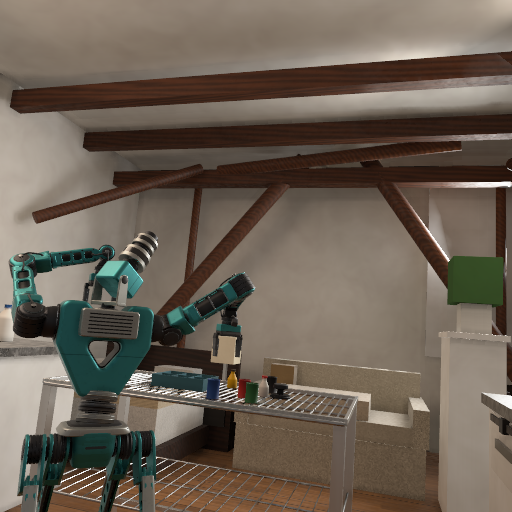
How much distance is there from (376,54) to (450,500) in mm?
3112

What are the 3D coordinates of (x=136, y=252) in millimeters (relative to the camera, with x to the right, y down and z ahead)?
(-419, -12, 1605)

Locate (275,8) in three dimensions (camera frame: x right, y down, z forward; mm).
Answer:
(126, -1601, 2962)

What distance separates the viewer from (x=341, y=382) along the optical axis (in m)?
4.402

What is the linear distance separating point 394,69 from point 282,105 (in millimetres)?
1228

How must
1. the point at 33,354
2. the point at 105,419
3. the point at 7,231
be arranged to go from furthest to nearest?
the point at 7,231 → the point at 33,354 → the point at 105,419

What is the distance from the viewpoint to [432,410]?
4943 millimetres

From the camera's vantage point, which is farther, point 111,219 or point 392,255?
point 111,219

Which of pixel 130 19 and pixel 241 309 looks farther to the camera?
pixel 241 309

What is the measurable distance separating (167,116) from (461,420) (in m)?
3.758

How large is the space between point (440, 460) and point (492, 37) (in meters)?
2.998

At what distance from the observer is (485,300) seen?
3167 millimetres

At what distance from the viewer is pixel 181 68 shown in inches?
148.04

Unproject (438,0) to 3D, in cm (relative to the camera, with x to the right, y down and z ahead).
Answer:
(110.6, -154.8, 277.4)

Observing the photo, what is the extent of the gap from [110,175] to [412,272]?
383.3 cm

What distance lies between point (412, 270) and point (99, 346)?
3.858 meters

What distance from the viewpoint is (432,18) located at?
293.2cm

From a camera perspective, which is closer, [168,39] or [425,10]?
[425,10]

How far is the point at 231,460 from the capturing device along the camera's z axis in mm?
3980

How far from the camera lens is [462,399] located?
10.030ft

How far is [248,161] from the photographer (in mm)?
5751

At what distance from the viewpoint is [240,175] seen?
5.313 meters

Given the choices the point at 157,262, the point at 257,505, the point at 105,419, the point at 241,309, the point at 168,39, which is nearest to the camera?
the point at 105,419
